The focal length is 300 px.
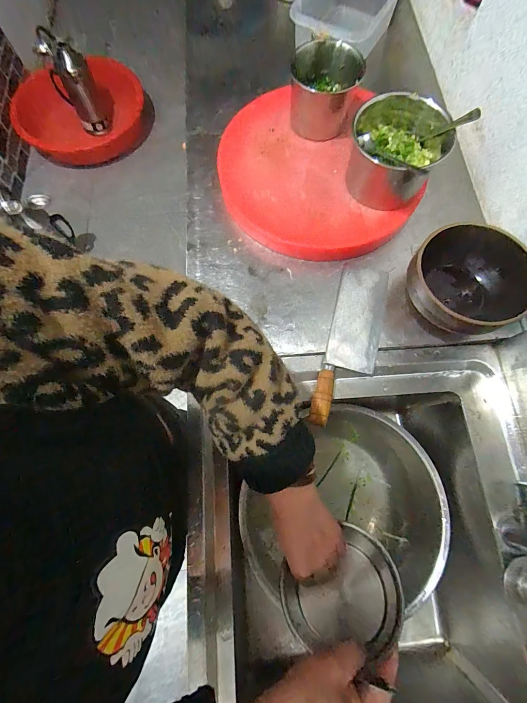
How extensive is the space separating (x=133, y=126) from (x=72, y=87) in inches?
11.18

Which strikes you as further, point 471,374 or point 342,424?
point 342,424

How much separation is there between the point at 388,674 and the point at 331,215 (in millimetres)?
621

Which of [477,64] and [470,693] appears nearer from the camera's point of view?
[470,693]

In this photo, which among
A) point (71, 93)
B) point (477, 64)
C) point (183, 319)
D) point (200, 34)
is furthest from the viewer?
point (71, 93)

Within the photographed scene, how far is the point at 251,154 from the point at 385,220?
286 millimetres

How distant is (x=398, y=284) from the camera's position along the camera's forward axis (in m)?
0.572

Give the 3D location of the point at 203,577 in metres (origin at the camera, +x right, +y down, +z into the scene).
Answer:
(-0.088, 0.328, 0.441)

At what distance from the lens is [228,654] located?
0.413 meters

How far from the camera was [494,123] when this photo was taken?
0.567 meters

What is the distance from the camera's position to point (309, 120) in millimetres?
582

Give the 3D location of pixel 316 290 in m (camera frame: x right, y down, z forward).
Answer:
(0.097, -0.113, 0.562)

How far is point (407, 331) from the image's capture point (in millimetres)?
543

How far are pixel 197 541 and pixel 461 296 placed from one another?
582 millimetres

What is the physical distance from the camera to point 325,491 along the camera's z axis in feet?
2.124

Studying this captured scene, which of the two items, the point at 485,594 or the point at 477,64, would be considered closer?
the point at 477,64

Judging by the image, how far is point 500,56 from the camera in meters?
0.534

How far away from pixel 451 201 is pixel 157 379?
27.07 inches

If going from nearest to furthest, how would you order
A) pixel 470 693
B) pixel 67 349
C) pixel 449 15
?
pixel 67 349 < pixel 470 693 < pixel 449 15

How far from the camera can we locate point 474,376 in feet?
1.711

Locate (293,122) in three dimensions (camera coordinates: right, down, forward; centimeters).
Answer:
(5.9, -44.4, 58.9)

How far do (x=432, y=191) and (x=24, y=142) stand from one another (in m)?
1.952

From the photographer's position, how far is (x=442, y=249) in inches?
21.02
